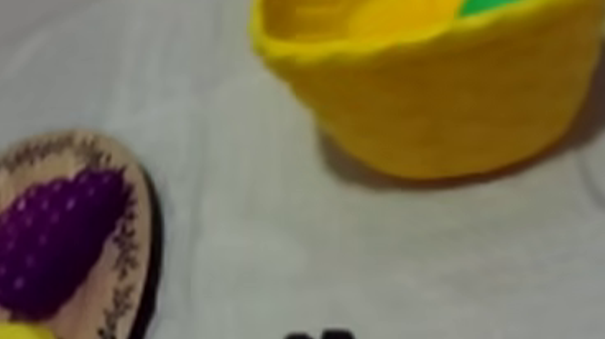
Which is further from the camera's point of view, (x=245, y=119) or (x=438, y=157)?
(x=245, y=119)

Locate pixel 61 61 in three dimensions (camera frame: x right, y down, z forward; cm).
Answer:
(-23.5, -10.7, 58.6)

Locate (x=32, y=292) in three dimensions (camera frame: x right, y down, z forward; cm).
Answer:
(-15.9, 7.0, 34.6)

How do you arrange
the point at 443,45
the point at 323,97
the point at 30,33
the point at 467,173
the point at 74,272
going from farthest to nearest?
the point at 30,33, the point at 74,272, the point at 467,173, the point at 323,97, the point at 443,45

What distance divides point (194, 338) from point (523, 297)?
0.544ft

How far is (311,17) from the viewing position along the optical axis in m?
0.389

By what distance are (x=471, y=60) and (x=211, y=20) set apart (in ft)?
1.053

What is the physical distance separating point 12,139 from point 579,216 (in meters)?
0.460

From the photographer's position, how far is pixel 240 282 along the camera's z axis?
0.335 m

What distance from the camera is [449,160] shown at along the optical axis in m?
0.308

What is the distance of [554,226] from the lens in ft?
0.950

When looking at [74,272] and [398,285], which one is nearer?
[398,285]

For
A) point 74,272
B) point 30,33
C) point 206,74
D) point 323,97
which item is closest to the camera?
point 323,97

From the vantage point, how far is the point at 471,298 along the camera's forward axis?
0.921 feet

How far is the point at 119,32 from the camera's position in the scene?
580 millimetres

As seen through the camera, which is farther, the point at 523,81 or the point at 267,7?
the point at 267,7

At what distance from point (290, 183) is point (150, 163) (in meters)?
0.114

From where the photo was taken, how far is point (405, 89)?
0.268 metres

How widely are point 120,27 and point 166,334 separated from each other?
0.356 meters

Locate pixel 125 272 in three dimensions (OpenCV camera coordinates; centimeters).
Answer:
(-10.1, 5.8, 35.3)

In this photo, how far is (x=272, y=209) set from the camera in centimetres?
36.2

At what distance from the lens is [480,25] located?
0.240 meters

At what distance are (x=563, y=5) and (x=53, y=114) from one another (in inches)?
16.98
